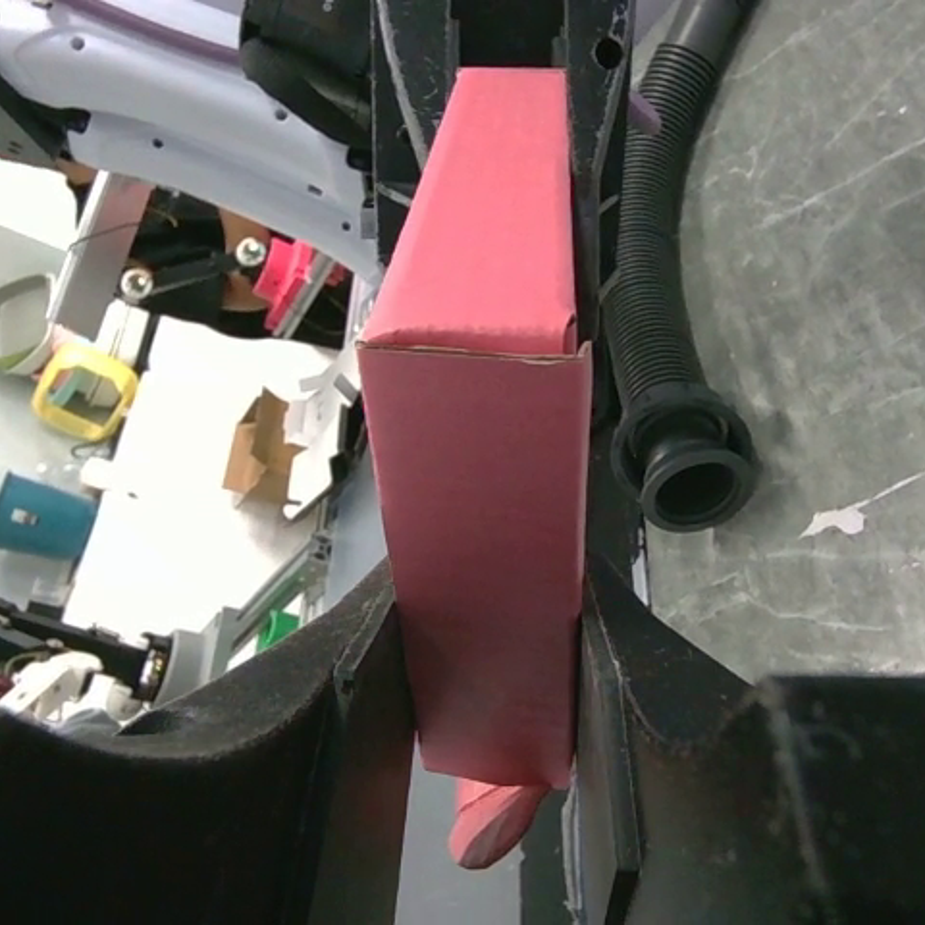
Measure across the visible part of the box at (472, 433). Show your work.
Real span ≈ 2.5 cm
Opposite edges: (370, 443), (589, 423)
Span in the image = √((589 − 370)² + (443 − 423)²) = 220 px
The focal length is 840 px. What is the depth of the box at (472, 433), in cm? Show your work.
Depth = focal length × real span / span in the image = 840 × 2.5 / 220 = 9.5 cm
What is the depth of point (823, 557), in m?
0.37
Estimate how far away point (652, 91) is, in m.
0.57
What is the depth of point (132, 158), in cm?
45.3
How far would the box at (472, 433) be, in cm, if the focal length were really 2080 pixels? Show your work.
Depth = focal length × real span / span in the image = 2080 × 2.5 / 220 = 23.6 cm
